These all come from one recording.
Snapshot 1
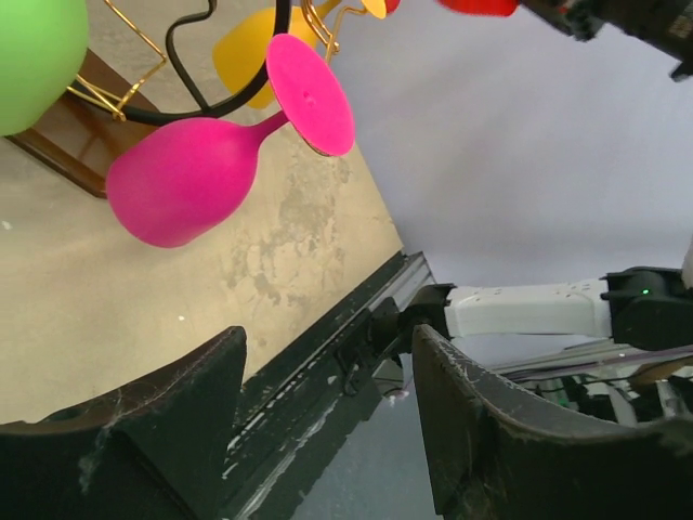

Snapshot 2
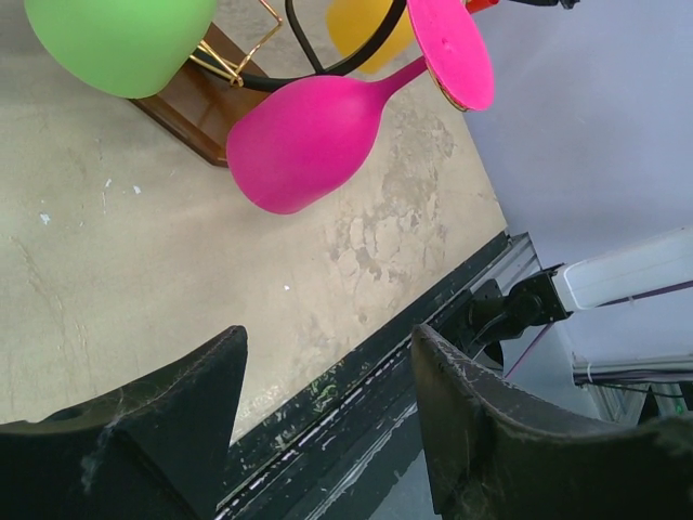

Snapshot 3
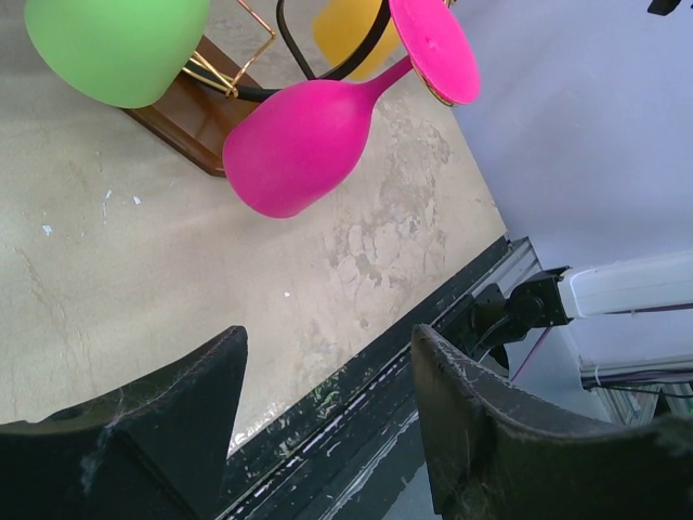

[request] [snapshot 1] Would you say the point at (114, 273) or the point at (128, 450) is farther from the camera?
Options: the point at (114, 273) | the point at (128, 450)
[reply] the point at (114, 273)
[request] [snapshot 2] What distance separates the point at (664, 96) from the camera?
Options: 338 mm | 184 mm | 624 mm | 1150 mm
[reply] 624 mm
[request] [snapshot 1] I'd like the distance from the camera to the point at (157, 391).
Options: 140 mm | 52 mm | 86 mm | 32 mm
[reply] 86 mm
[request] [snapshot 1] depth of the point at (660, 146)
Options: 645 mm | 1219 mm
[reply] 645 mm
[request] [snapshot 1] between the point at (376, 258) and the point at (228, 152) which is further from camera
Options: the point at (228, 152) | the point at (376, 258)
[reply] the point at (376, 258)
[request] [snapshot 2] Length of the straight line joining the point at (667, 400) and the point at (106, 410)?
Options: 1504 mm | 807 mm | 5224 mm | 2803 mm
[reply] 1504 mm
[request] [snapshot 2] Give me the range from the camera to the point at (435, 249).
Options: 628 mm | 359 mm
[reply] 628 mm
